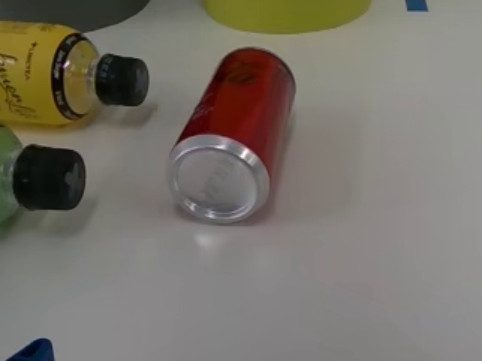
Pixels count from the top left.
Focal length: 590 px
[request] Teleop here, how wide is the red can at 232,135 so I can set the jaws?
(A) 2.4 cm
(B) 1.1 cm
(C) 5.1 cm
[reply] C
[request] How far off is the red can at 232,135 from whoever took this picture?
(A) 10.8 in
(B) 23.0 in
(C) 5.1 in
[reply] A
